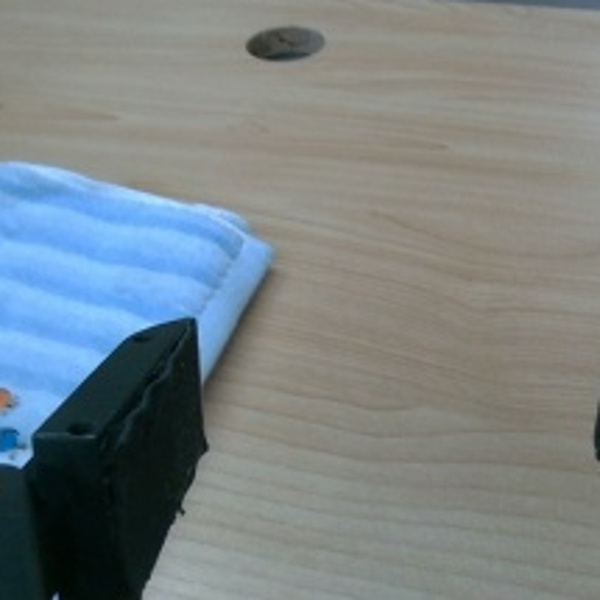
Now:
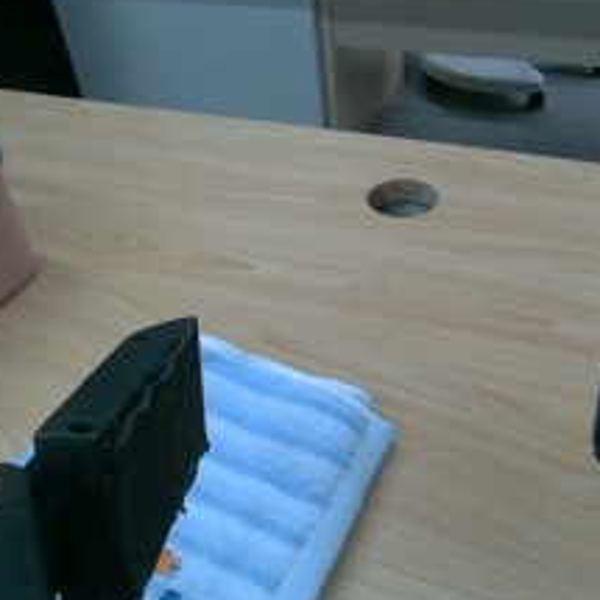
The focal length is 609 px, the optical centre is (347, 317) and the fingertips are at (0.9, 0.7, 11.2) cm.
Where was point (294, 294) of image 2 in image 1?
[163, 139]
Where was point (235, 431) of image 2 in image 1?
[87, 264]
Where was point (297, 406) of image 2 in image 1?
[158, 229]
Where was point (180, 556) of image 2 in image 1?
[18, 394]
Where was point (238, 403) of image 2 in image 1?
[91, 236]
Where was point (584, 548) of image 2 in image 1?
[483, 348]
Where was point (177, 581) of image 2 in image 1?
[13, 418]
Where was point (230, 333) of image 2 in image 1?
[82, 169]
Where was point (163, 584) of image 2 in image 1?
out of view
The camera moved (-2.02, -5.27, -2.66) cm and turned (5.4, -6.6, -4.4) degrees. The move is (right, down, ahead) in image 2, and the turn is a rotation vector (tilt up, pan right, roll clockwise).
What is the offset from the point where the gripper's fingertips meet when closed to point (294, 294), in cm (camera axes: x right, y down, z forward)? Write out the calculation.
Same point in image 1: (163, 139)
Lens distortion: small
Corrected for the turn = (163, 139) rotated by (-5.4, 6.6, 4.4) degrees = (252, 193)
Disparity in y = 193 - 294 = -101 px
Pixels from centre = 193 - 317 = -124 px
Depth = (focal length × move down - pixels from centre × move ahead) / disparity = (609 × (-5.27) - (-124) × (-2.66)) / (-101) = (-3209.43 - 329.84) / (-101) = -3539.27 / (-101) = 35.0 cm
Right of the camera = (x - centre x) × depth / focal length = (294 - 347) × 35.0 / 609 = -3.0 cm
Down from the camera = (y - centre y) × depth / focal length = (294 - 317) × 35.0 / 609 = -1.3 cm
From the fingertips = (right, down, depth) - fingertips = (-3.0, -1.3, 35.0) - (0.9, 0.7, 11.2) = (-3.9, -2.0, 23.8) cm
Between the fingers? no
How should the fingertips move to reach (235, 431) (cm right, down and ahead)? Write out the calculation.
Same point in image 1: (87, 264)
Lens distortion: small
Corrected for the turn = (87, 264) rotated by (-5.4, 6.6, 4.4) degrees = (170, 306)
Disparity in y = 306 - 431 = -125 px
Pixels from centre = 306 - 317 = -11 px
Depth = (focal length × move down - pixels from centre × move ahead) / disparity = (609 × (-5.27) - (-11) × (-2.66)) / (-125) = (-3209.43 - 29.26) / (-125) = -3238.69 / (-125) = 25.9 cm
Right of the camera = (x - centre x) × depth / focal length = (235 - 347) × 25.9 / 609 = -4.8 cm
Down from the camera = (y - centre y) × depth / focal length = (431 - 317) × 25.9 / 609 = 4.8 cm
From the fingertips = (right, down, depth) - fingertips = (-4.8, 4.8, 25.9) - (0.9, 0.7, 11.2) = (-5.7, 4.1, 14.7) cm
Between the fingers? no
